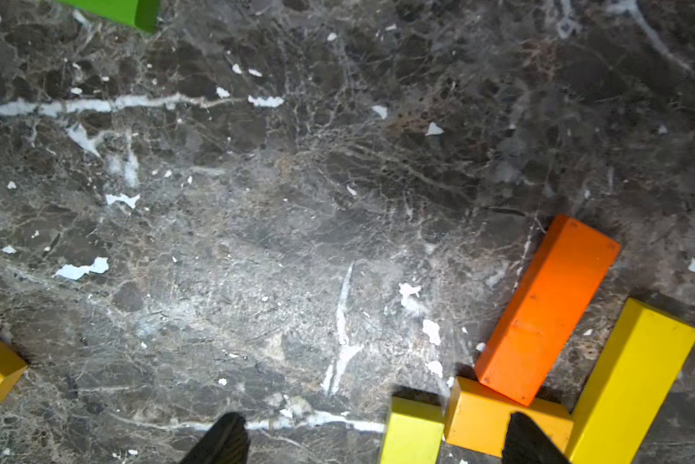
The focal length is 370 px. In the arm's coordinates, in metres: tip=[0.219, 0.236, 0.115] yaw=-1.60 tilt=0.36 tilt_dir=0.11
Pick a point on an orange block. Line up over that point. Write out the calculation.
Orange block: pixel (546, 306)
Going straight down, the gripper lands at: (383, 291)
Gap right in the picture ≈ 0.080 m
Gap up in the picture ≈ -0.001 m
Picture right, in the arm's axes = (cos(yaw), sin(yaw)) = (cos(-1.60), sin(-1.60)) = (-0.029, -1.000)
Picture up, in the arm's axes = (-sin(yaw), cos(yaw)) = (1.000, -0.029)
Move = gap right · picture right + gap up · picture up = 0.080 · (-0.029, -1.000) + (-0.001) · (1.000, -0.029) = (-0.003, -0.080) m
Target = tip + move = (0.219, 0.236) + (-0.003, -0.080) = (0.216, 0.156) m
Length of the move = √((-0.003)² + (-0.080)²) = 0.080 m
Already lined up (within 0.02 m)? 0.080 ≥ 0.02, so no
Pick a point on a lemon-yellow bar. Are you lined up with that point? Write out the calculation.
Lemon-yellow bar: pixel (406, 462)
Going straight down, the gripper lands at: (383, 291)
Gap right in the picture ≈ 0.013 m
Gap up in the picture ≈ -0.082 m
Picture right, in the arm's axes = (cos(yaw), sin(yaw)) = (cos(-1.60), sin(-1.60)) = (-0.029, -1.000)
Picture up, in the arm's axes = (-sin(yaw), cos(yaw)) = (1.000, -0.029)
Move = gap right · picture right + gap up · picture up = 0.013 · (-0.029, -1.000) + (-0.082) · (1.000, -0.029) = (-0.082, -0.011) m
Target = tip + move = (0.219, 0.236) + (-0.082, -0.011) = (0.137, 0.225) m
Length of the move = √((-0.082)² + (-0.011)²) = 0.083 m
Lined up (within 0.02 m)? 0.083 ≥ 0.02, so no
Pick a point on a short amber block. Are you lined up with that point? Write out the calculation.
Short amber block: pixel (483, 421)
Going straight down, the gripper lands at: (383, 291)
Gap right in the picture ≈ 0.052 m
Gap up in the picture ≈ -0.059 m
Picture right, in the arm's axes = (cos(yaw), sin(yaw)) = (cos(-1.60), sin(-1.60)) = (-0.029, -1.000)
Picture up, in the arm's axes = (-sin(yaw), cos(yaw)) = (1.000, -0.029)
Move = gap right · picture right + gap up · picture up = 0.052 · (-0.029, -1.000) + (-0.059) · (1.000, -0.029) = (-0.061, -0.050) m
Target = tip + move = (0.219, 0.236) + (-0.061, -0.050) = (0.158, 0.186) m
Length of the move = √((-0.061)² + (-0.050)²) = 0.079 m
Lined up (within 0.02 m)? 0.079 ≥ 0.02, so no
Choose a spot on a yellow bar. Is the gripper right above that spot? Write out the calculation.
Yellow bar: pixel (633, 392)
Going straight down, the gripper lands at: (383, 291)
Gap right in the picture ≈ 0.126 m
Gap up in the picture ≈ -0.041 m
Picture right, in the arm's axes = (cos(yaw), sin(yaw)) = (cos(-1.60), sin(-1.60)) = (-0.029, -1.000)
Picture up, in the arm's axes = (-sin(yaw), cos(yaw)) = (1.000, -0.029)
Move = gap right · picture right + gap up · picture up = 0.126 · (-0.029, -1.000) + (-0.041) · (1.000, -0.029) = (-0.045, -0.125) m
Target = tip + move = (0.219, 0.236) + (-0.045, -0.125) = (0.174, 0.111) m
Length of the move = √((-0.045)² + (-0.125)²) = 0.133 m
Lined up (within 0.02 m)? 0.133 ≥ 0.02, so no
